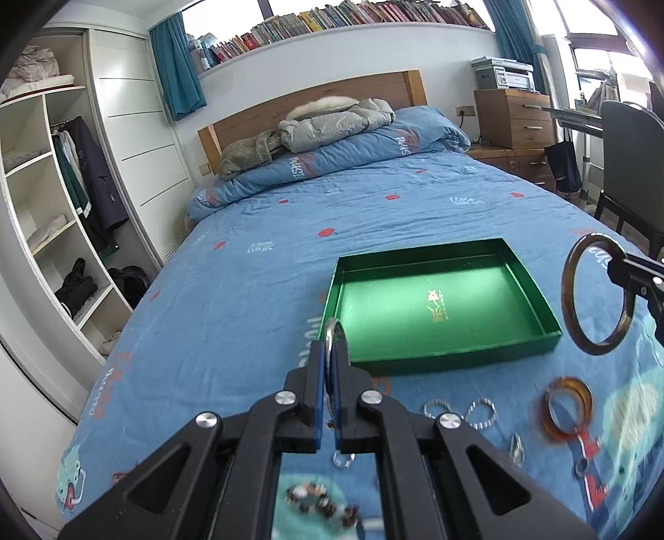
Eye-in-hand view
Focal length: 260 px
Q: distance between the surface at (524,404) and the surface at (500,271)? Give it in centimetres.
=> Approximately 23.2 centimetres.
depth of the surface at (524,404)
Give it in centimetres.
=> About 18.4 centimetres from the camera.
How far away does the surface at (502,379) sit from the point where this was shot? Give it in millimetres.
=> Looks like 217 millimetres.
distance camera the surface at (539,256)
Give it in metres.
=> 0.345 metres.
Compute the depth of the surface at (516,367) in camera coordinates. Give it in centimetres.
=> 21.9 centimetres or so.
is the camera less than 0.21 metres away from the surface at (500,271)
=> No
